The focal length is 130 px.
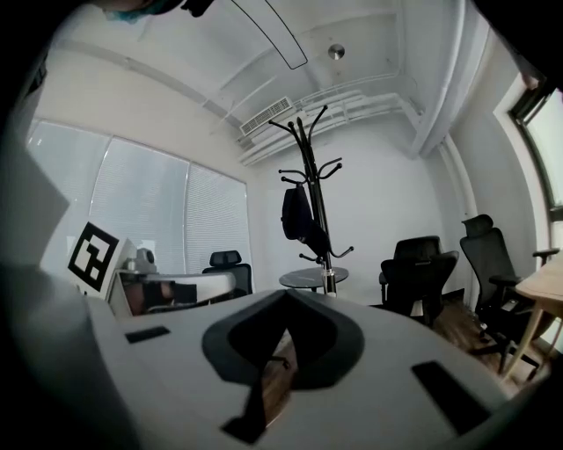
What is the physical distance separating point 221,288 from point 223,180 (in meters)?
2.237

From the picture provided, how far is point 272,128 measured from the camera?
1806 millimetres

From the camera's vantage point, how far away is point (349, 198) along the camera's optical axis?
1.735 metres

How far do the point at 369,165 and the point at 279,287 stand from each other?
7.818 ft

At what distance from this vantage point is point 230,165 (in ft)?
7.088

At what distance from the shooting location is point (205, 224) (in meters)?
1.662

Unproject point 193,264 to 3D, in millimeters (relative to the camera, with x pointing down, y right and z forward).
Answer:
(512, -1135, 1439)

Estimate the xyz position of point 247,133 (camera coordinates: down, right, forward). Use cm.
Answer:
(-142.4, -57.9, 181.4)

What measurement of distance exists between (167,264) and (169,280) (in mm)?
1688

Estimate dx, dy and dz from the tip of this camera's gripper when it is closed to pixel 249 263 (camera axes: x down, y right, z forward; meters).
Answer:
(0.632, -0.594, 2.076)

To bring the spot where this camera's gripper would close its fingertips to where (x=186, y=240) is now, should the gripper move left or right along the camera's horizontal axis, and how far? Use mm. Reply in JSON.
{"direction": "left", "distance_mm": 1213}

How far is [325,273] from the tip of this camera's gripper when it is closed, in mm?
438

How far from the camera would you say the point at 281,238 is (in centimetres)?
226.3

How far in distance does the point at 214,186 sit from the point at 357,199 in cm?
210.4

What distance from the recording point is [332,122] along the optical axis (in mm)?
1607

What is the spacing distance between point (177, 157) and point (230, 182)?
0.925 m

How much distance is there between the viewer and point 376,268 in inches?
58.29

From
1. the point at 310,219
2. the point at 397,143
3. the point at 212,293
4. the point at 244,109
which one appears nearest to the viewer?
the point at 212,293

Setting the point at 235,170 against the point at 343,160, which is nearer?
the point at 343,160

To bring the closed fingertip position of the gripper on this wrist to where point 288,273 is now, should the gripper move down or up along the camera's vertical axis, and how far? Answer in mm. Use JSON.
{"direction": "down", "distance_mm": 589}

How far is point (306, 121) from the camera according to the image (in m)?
1.637

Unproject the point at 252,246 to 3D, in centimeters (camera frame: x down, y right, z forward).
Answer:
(41.0, -55.8, 229.0)

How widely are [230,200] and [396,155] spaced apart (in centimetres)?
261.2

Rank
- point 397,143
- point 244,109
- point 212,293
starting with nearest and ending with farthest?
point 212,293
point 397,143
point 244,109

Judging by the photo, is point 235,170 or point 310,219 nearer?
point 310,219

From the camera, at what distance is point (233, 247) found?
78.22 inches

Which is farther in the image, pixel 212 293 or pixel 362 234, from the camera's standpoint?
pixel 362 234
